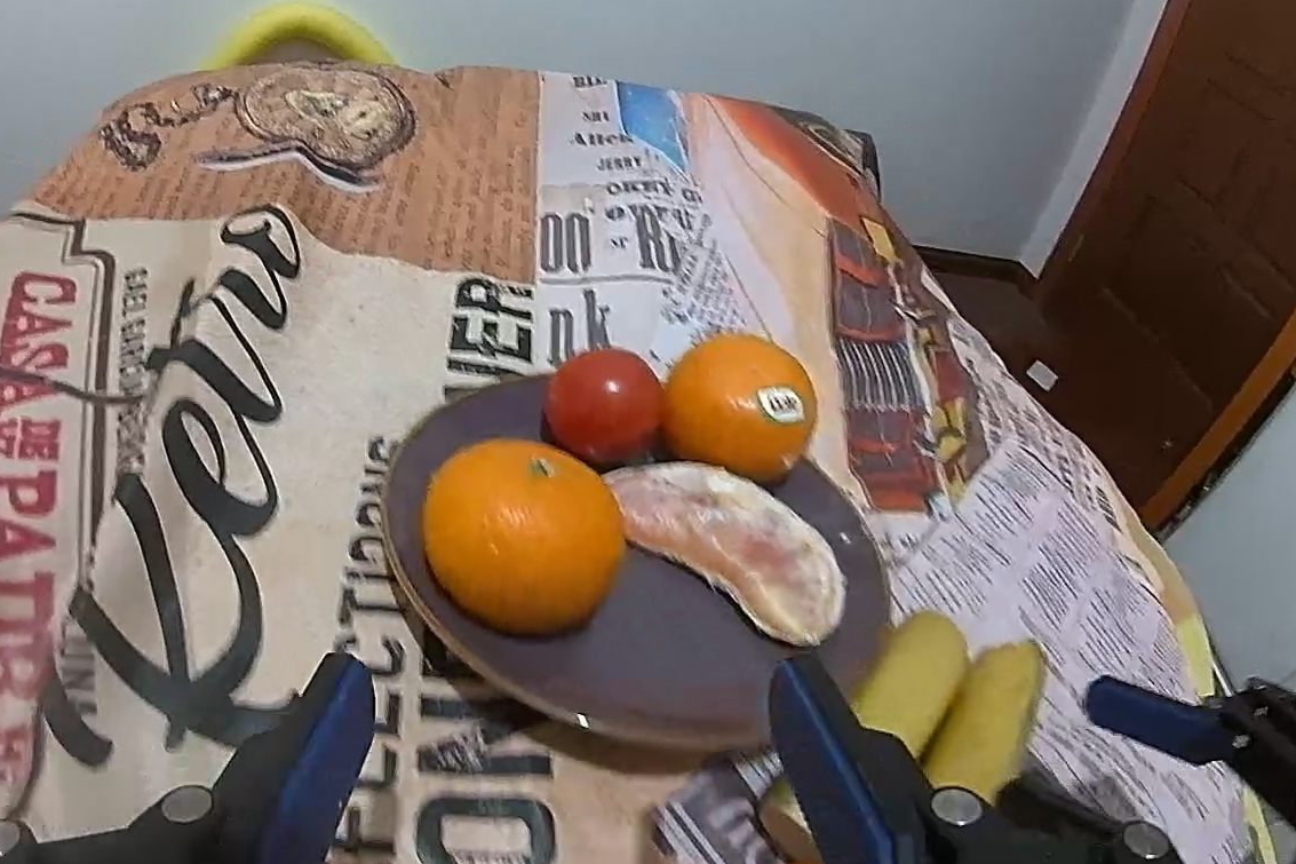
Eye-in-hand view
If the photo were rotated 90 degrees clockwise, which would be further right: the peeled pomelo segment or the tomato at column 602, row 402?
The tomato.
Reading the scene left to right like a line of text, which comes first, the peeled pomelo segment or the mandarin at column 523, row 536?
The mandarin.
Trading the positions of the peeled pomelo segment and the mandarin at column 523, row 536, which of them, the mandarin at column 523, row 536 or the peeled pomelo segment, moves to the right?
The mandarin.
